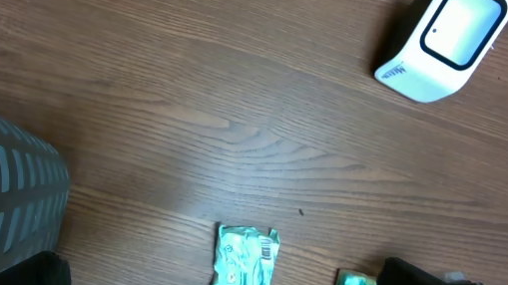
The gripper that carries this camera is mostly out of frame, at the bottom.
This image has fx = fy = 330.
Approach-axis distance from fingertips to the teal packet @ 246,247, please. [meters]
0.217 meters.
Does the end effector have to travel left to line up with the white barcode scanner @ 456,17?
No.
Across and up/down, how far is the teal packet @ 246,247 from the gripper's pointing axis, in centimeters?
Right 3.0 centimeters, then down 18.4 centimeters.
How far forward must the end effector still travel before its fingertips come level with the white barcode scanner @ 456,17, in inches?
12.6 inches.
